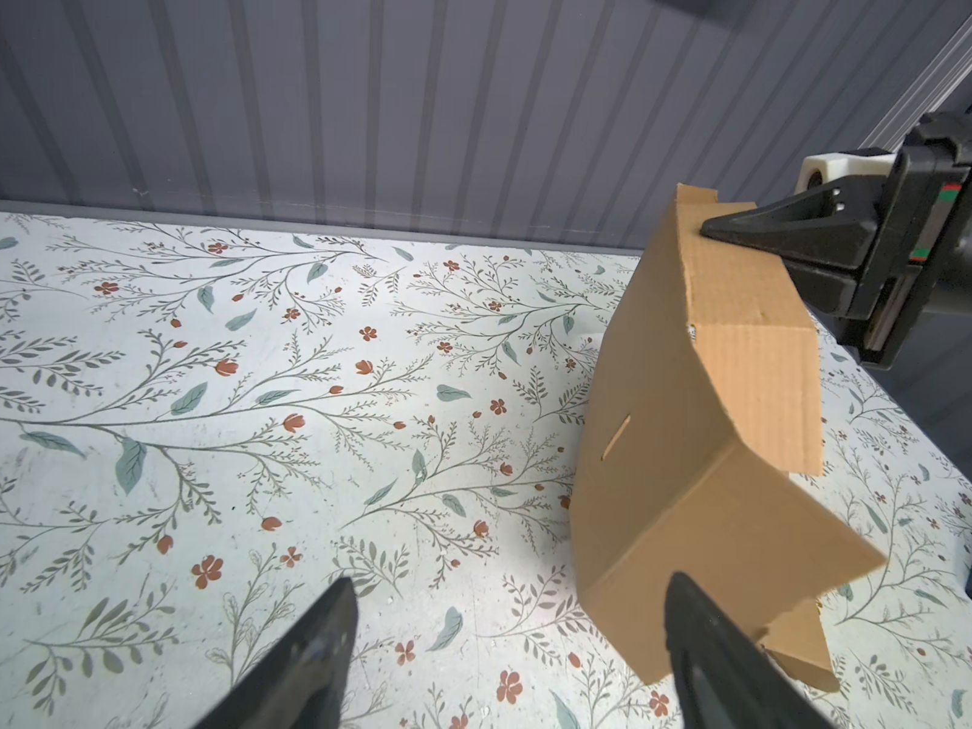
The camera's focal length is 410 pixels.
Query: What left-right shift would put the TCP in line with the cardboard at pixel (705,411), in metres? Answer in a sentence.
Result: The arm's lateral step to align the jaws with the cardboard at pixel (705,411) is 0.074 metres to the right.
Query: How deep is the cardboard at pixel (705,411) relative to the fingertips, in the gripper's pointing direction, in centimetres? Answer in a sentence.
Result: To be level with the cardboard at pixel (705,411), the gripper must still advance 6.7 centimetres.
